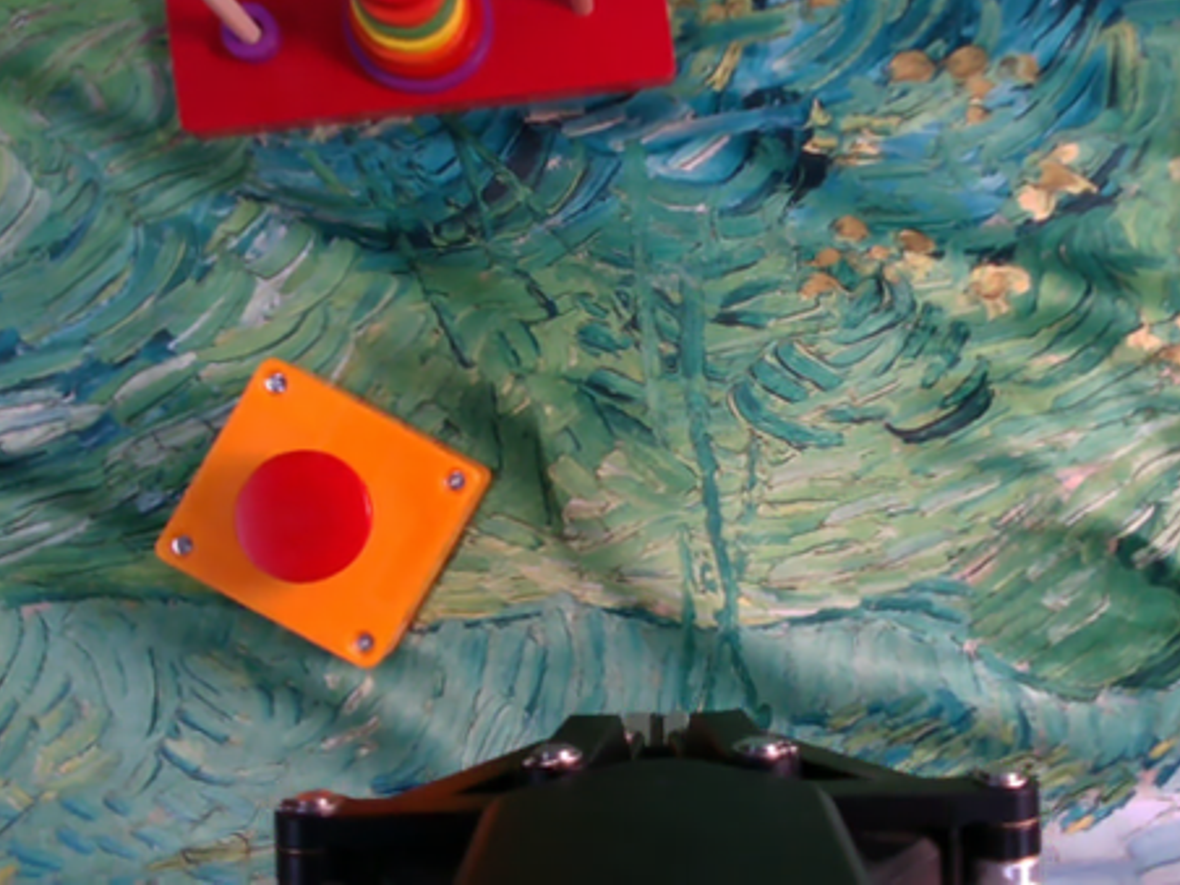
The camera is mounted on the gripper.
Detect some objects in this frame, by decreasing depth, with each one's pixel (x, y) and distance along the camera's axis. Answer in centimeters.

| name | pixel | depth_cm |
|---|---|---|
| orange box with red button | [325, 515] | 35.2 |
| red wooden ring stacking toy | [304, 515] | 35.2 |

